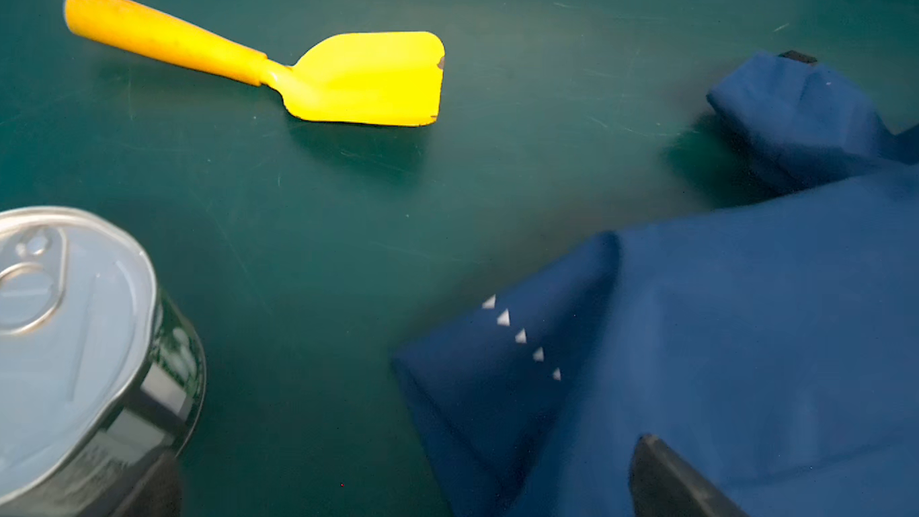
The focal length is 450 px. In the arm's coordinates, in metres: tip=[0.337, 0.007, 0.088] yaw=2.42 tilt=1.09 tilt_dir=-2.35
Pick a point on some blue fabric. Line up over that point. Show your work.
Blue fabric: at (819, 334)
Where the gripper would land: (368, 494)
Error right in the image ~ 0.132 m
Error up in the image ~ 0.033 m
Image right, in the arm's axes = (cos(yaw), sin(yaw)) = (cos(2.42), sin(2.42)) = (-0.751, 0.661)
Image up, in the arm's axes = (-sin(yaw), cos(yaw)) = (-0.661, -0.751)
Move = error right * image right + error up * image up = 0.132 * (-0.751, 0.661) + 0.033 * (-0.661, -0.751) = (-0.121, 0.062) m
Goal = tip + move = (0.337, 0.007) + (-0.121, 0.062) = (0.216, 0.069) m
Distance to move = sqrt((-0.121)**2 + 0.062**2) = 0.136 m
Lined up to begin with (within 0.02 m)? 0.136 >= 0.02, so no
